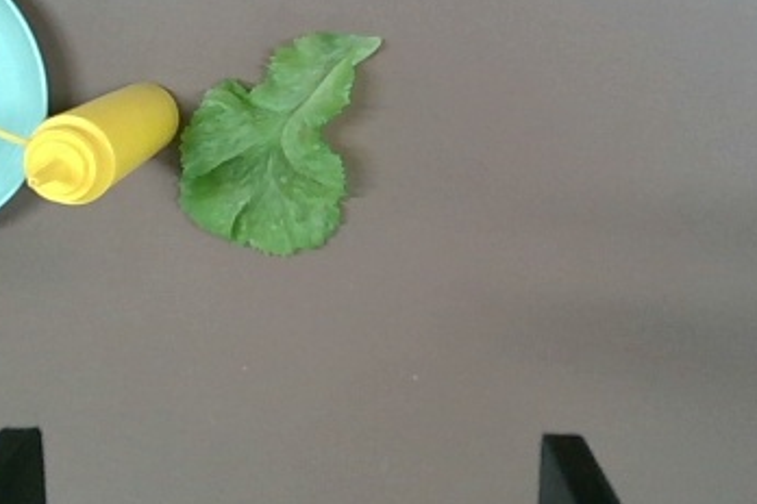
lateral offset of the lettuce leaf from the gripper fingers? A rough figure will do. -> Left: 0.05 m
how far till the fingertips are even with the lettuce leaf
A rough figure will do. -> 0.40 m
